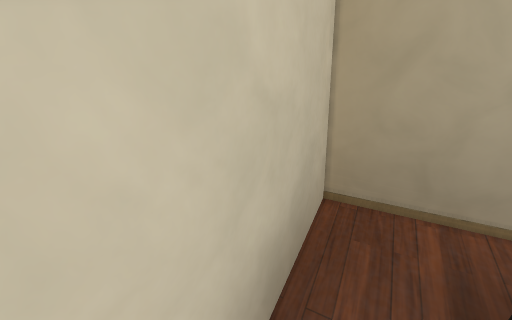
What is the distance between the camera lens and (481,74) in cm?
123.4

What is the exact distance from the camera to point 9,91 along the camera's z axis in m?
0.253

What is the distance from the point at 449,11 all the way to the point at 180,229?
62.79 inches

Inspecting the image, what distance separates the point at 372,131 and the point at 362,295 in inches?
39.79

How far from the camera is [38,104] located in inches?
10.86

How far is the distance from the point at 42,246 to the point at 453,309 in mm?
1655

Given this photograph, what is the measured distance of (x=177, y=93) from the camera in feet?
1.493

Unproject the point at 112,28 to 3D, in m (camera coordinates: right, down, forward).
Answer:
(-0.203, -0.186, 0.334)

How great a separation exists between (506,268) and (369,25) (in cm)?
158.8

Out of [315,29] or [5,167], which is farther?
[315,29]

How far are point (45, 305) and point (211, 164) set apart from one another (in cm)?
36.7

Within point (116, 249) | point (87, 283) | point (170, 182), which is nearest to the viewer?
point (87, 283)

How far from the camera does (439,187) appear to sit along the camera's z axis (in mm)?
1574

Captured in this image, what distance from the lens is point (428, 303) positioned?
1210 millimetres

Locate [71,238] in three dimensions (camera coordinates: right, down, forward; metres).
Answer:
(-0.257, 0.109, 0.329)

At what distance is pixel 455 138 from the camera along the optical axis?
141.1 cm

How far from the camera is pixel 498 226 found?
4.964ft

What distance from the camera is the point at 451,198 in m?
1.570

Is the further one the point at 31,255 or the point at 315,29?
the point at 315,29

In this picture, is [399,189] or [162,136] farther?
[399,189]

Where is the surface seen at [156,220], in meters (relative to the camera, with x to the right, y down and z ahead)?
(-0.193, 0.117, 0.458)

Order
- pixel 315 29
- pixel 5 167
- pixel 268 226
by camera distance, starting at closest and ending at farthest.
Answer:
pixel 5 167, pixel 268 226, pixel 315 29

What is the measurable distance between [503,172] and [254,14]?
5.528ft
